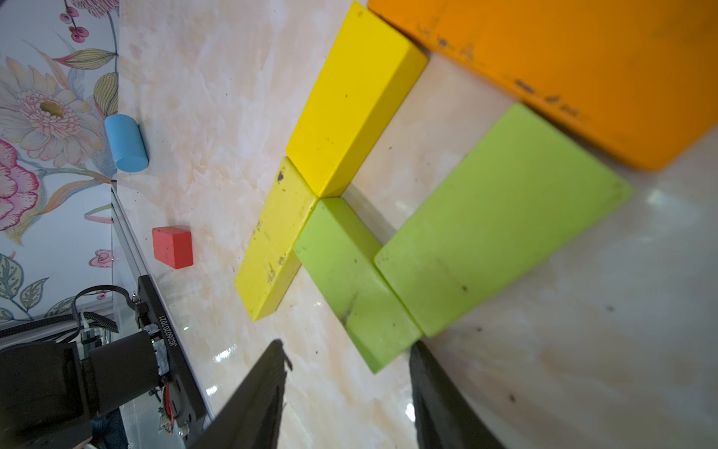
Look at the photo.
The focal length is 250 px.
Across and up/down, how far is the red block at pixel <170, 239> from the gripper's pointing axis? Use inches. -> 6.4 in to the left, then 1.1 in down.
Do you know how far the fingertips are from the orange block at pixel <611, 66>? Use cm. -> Around 10.5 cm.
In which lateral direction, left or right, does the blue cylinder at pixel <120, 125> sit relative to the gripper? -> Left.
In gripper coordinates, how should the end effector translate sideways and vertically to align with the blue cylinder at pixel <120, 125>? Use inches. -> 10.3 in to the left, then 1.9 in up.
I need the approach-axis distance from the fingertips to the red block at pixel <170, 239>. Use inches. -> Around 5.0 in.
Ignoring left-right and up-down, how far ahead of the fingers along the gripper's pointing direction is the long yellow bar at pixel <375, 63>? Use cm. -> Around 3.3 cm.
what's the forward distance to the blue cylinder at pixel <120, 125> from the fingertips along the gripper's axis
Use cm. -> Around 22.9 cm.
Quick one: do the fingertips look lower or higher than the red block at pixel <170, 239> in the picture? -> Lower.
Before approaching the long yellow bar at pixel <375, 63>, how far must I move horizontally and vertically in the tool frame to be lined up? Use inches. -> 0.3 in to the right, then 3.7 in up.
